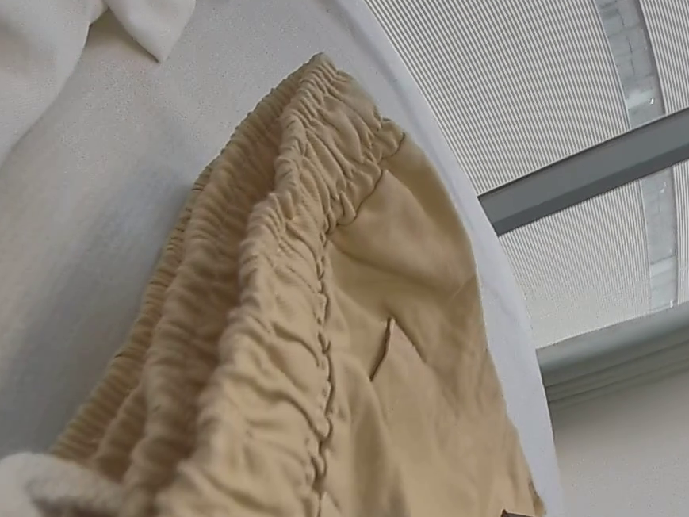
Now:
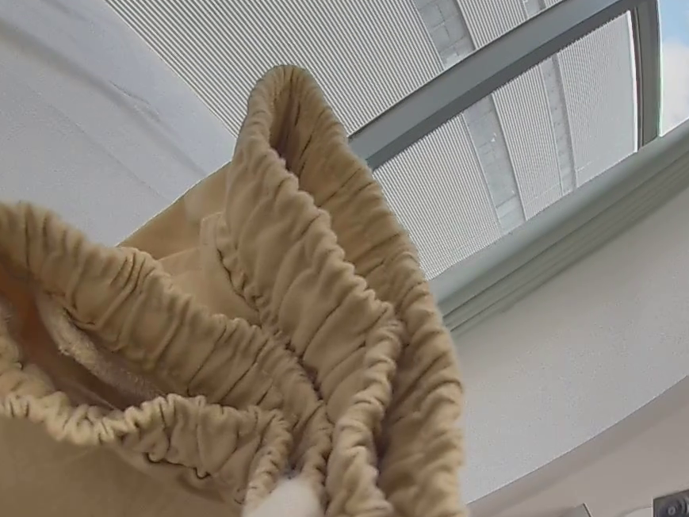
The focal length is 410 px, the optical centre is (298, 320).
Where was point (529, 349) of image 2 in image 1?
[668, 430]
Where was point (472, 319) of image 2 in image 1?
[618, 383]
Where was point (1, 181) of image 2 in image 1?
hidden
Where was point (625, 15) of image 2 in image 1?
out of view
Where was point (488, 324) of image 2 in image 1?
[633, 392]
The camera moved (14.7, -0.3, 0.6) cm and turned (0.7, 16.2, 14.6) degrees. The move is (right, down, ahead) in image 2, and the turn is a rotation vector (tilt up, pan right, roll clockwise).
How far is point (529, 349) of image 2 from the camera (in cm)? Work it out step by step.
In image 1: (668, 430)
Lens distortion: too large to triangulate
Depth ≈ 175.7 cm
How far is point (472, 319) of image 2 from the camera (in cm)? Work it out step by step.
In image 1: (618, 383)
Lens distortion: too large to triangulate
Depth ≈ 184.9 cm
